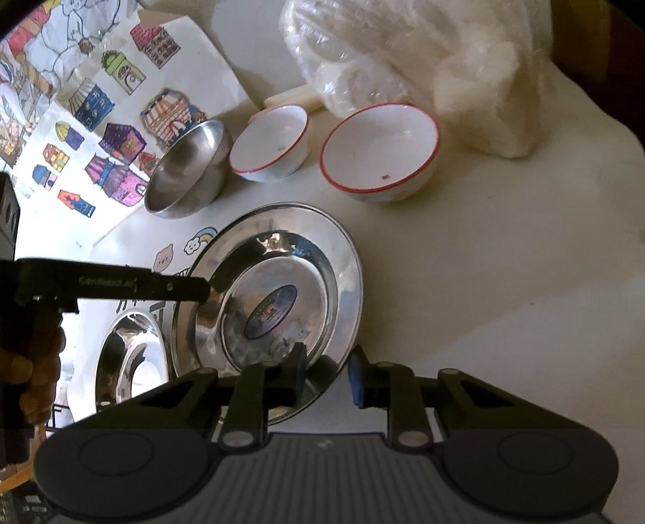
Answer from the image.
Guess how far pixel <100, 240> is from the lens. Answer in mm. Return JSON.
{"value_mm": 445}
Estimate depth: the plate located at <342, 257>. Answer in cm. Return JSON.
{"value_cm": 16.3}
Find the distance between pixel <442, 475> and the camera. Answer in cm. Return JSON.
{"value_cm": 4.3}
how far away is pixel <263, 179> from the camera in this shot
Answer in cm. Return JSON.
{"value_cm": 26.1}
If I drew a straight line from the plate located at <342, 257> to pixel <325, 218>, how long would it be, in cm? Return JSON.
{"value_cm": 2.8}
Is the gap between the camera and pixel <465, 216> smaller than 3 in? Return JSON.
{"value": false}
